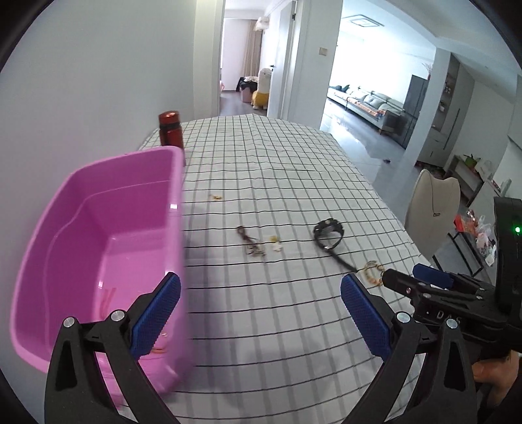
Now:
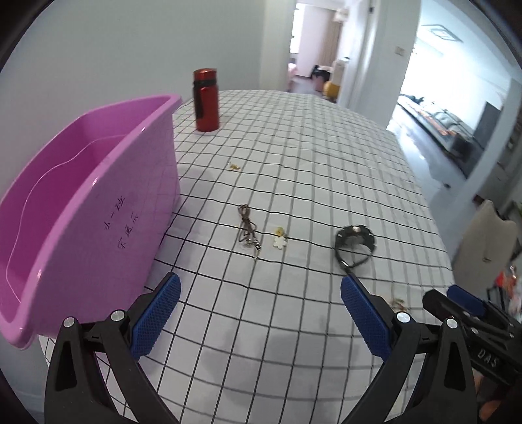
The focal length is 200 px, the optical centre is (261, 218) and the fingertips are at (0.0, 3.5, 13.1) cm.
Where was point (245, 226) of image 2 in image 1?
[247, 242]
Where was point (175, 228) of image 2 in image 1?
[192, 259]
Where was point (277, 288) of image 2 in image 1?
[288, 277]
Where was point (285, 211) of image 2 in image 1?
[270, 223]
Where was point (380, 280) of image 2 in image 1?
[353, 251]
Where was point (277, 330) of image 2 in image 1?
[301, 305]
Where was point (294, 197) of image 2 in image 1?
[273, 211]
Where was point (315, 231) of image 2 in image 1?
[297, 231]
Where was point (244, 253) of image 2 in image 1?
[255, 261]
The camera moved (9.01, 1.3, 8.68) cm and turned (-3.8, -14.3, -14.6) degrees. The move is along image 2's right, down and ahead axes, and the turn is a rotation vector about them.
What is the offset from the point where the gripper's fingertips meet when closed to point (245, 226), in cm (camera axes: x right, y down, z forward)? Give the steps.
Same point in image 1: (247, 242)
Lens distortion: small
Corrected for the turn = (247, 242) rotated by (3.8, 14.3, 14.6) degrees = (293, 231)
Shift in x = 293 - 245 = 48 px
Pixels from centre = 293 - 261 = 32 px
Depth = (focal length * move right - pixels from centre * move ahead) / shift = (200 * 9.01 - 32 * 8.68) / 48 = (1802 - 277.76) / 48 = 1524.24 / 48 = 31.8 cm
Right of the camera = (x - centre x) * depth / focal length = (245 - 261) * 31.8 / 200 = -2.5 cm
Down from the camera = (y - centre y) * depth / focal length = (226 - 218) * 31.8 / 200 = 1.3 cm
From the fingertips = (right, down, depth) - fingertips = (-2.5, 1.3, 31.8) - (0.0, 3.5, 13.1) = (-2.5, -2.2, 18.7) cm
Between the fingers? no
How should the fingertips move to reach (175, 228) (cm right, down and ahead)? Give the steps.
Same point in image 1: (192, 259)
Lens distortion: small
Corrected for the turn = (192, 259) rotated by (3.8, 14.3, 14.6) degrees = (238, 232)
Shift in x = 238 - 175 = 63 px
Pixels from centre = 238 - 261 = -23 px
Depth = (focal length * move right - pixels from centre * move ahead) / shift = (200 * 9.01 - (-23) * 8.68) / 63 = (1802 - (-199.64)) / 63 = 2001.64 / 63 = 31.8 cm
Right of the camera: about -14.7 cm
Down from the camera: about 1.7 cm
From the fingertips = (right, down, depth) - fingertips = (-14.7, 1.7, 31.8) - (0.0, 3.5, 13.1) = (-14.7, -1.8, 18.7) cm
Between the fingers? no
